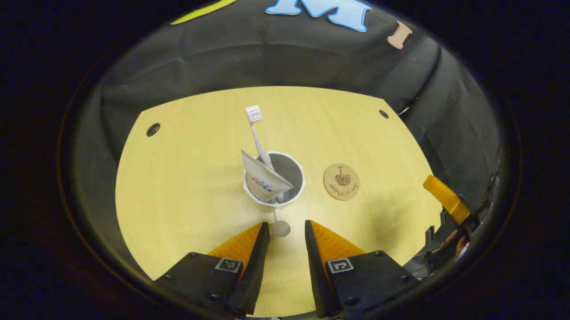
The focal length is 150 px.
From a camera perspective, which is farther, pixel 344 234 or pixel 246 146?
pixel 246 146

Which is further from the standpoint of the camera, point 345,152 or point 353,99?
point 353,99

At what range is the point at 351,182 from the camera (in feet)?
1.012

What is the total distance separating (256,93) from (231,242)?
0.504 metres

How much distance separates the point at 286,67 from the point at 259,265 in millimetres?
655

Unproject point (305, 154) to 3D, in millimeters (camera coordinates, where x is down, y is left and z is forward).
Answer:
(-23, -49, 335)

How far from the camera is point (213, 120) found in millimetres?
356

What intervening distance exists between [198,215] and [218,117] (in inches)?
11.98

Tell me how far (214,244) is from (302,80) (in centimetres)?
70.9

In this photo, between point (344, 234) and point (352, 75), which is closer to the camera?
point (344, 234)

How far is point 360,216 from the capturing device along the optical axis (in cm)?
26.8

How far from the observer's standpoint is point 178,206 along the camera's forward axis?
8.78 inches

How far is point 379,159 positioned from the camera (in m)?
0.365

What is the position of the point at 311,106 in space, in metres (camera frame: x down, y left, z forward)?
(-0.220, -0.090, 0.449)

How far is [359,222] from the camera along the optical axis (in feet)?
0.854

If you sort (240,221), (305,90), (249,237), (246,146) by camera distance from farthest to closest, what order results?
(305,90) > (246,146) > (240,221) > (249,237)

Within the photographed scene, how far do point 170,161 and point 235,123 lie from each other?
8.30 inches

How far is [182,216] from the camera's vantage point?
21.4 centimetres

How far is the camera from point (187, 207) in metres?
0.225

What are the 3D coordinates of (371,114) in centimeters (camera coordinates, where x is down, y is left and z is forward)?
(-23.6, -37.0, 49.7)

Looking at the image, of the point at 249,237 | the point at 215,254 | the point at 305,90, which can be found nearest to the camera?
the point at 215,254

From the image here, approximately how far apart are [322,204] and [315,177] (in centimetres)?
6.8

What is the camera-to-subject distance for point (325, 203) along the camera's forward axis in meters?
0.275
